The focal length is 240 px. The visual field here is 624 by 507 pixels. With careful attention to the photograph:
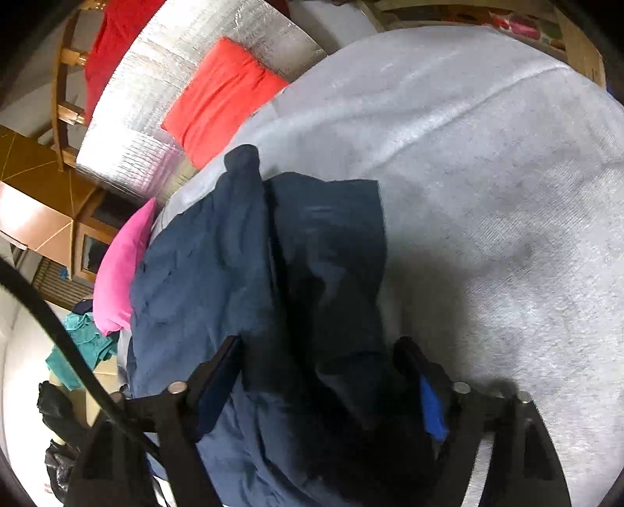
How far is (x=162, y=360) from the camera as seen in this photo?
0.165 m

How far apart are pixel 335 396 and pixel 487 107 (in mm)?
217

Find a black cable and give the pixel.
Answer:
(58, 332)

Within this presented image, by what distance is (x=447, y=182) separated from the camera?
0.126m

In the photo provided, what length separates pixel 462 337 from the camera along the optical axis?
0.095 metres

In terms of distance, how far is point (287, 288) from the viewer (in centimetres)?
12.6

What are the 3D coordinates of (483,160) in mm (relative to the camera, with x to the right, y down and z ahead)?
(105, -72, 111)

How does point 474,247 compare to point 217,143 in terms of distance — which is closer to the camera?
point 474,247

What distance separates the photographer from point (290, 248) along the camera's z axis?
0.135m

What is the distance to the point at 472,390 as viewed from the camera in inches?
2.58

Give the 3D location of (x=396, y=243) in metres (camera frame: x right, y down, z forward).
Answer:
(0.050, -0.019, 0.141)

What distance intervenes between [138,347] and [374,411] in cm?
24.5

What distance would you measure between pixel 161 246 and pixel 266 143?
226 mm

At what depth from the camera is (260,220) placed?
0.143 metres

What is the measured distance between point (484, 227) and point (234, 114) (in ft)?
2.296

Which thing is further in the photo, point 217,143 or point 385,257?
point 217,143

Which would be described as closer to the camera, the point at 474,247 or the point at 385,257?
the point at 474,247

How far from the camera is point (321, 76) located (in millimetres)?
336
